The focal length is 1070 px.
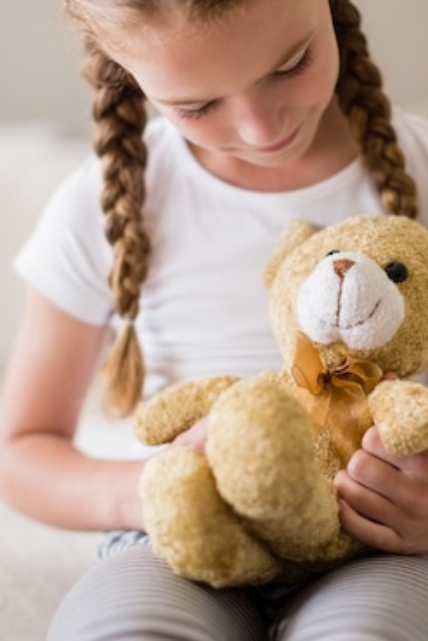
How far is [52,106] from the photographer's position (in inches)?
81.7

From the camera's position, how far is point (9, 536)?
1.11 meters

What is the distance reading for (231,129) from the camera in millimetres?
787

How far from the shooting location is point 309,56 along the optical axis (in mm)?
777

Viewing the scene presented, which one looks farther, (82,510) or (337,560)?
(82,510)

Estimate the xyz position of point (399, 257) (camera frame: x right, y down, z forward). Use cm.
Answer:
(13, -4, 74)

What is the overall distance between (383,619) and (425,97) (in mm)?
1576

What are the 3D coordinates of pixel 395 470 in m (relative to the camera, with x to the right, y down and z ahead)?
(0.12, 0.10, 0.73)

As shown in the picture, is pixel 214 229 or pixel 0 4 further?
pixel 0 4

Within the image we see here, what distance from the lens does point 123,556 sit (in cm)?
77

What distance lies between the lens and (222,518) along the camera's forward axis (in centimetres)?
67

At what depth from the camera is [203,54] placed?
727 millimetres

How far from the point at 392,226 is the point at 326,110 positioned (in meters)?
0.23

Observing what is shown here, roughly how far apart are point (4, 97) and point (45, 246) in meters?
1.19

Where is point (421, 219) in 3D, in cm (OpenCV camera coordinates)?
(18, -9, 93)

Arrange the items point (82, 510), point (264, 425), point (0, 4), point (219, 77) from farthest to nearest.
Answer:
point (0, 4) → point (82, 510) → point (219, 77) → point (264, 425)

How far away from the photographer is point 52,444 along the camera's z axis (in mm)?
966

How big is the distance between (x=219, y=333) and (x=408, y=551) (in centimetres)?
28

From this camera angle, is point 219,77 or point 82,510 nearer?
point 219,77

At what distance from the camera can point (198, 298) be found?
0.96m

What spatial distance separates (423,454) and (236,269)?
28cm

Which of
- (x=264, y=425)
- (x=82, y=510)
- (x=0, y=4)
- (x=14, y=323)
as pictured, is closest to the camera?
(x=264, y=425)

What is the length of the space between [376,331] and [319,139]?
0.30 metres
